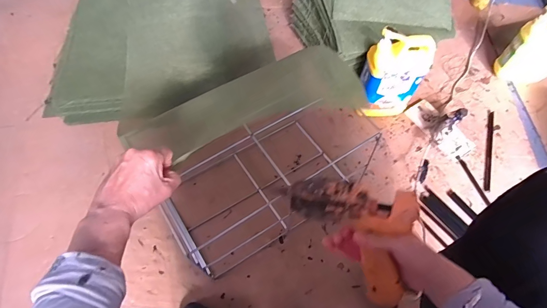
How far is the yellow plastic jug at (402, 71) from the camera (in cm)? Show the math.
Endpoints: (396, 30), (370, 117)
True size: about 23.8 cm
Size in the image = sqrt((396 - 370)^2 + (117 - 30)^2) = 91 px
Focal length: about 330 px
Distance from the camera = focal length * true size / size in the image = 330 * 23.8 / 91 = 86.3 cm
